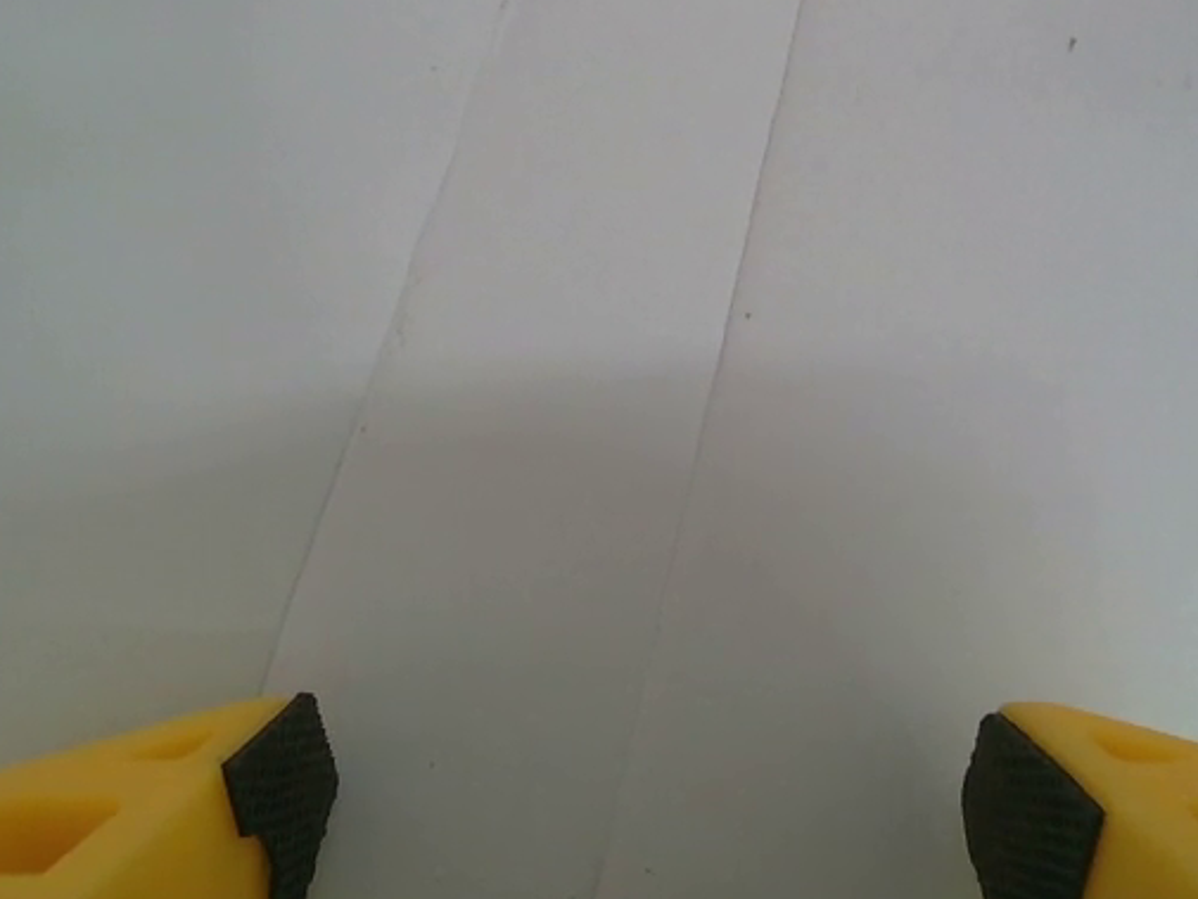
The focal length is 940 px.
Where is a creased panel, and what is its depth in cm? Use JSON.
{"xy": [601, 375], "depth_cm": 11.1}
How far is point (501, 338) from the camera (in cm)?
11.1
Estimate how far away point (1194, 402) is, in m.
0.117
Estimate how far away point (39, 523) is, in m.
0.091
